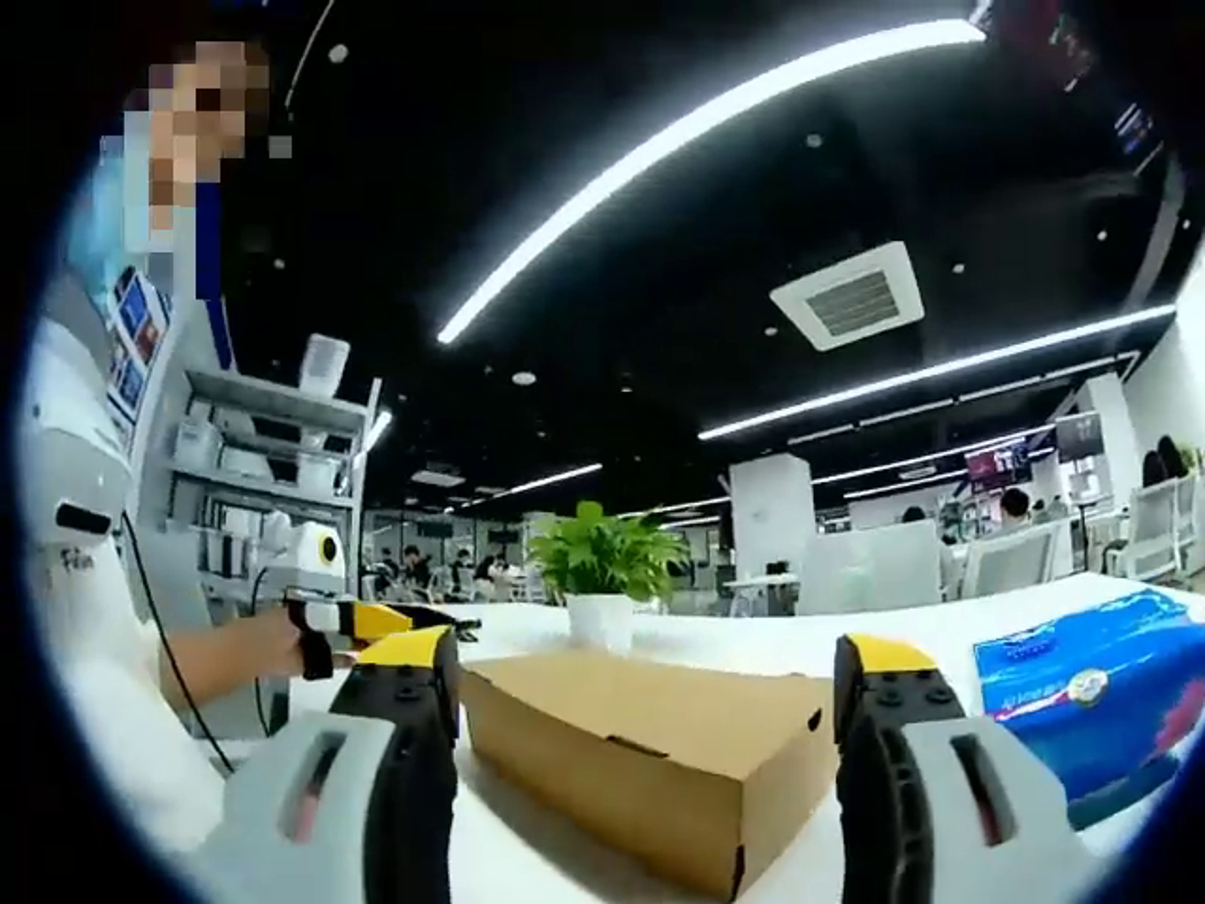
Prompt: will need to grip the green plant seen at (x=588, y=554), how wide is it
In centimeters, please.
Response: That'd be about 16.5 centimeters.

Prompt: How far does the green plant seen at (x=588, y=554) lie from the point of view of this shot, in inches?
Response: Maybe 31.6 inches.

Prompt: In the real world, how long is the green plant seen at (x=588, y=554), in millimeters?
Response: close to 359 millimeters

